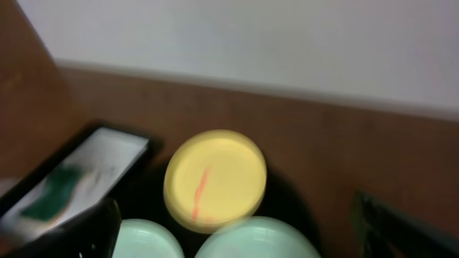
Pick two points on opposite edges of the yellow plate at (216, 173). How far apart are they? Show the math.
True size ~ 19.1 cm
Opposite edges: (165, 200), (263, 158)
Apparent size = sqrt((263 - 165)**2 + (200 - 158)**2) = 107 px
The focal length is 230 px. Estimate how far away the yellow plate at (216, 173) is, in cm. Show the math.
Distance from the camera = focal length * true size / apparent size = 230 * 19.1 / 107 = 41.1 cm
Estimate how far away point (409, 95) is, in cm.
55.4
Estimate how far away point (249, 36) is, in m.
0.576
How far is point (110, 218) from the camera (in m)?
0.089
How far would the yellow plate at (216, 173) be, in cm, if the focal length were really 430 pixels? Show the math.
Distance from the camera = focal length * true size / apparent size = 430 * 19.1 / 107 = 76.8 cm
